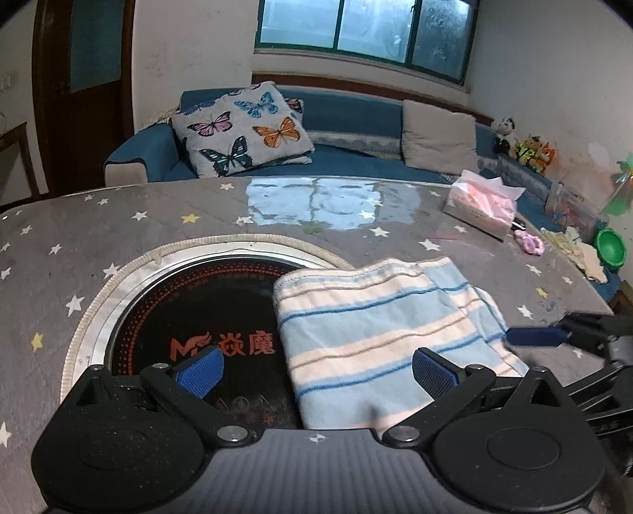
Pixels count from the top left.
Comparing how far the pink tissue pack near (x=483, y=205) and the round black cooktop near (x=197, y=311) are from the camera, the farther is the pink tissue pack.
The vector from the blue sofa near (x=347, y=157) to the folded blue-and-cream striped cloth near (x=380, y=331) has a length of 1.57 meters.
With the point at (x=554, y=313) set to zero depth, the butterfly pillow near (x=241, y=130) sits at 0.94 meters.
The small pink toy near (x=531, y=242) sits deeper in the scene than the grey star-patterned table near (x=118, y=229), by 0.08 meters.
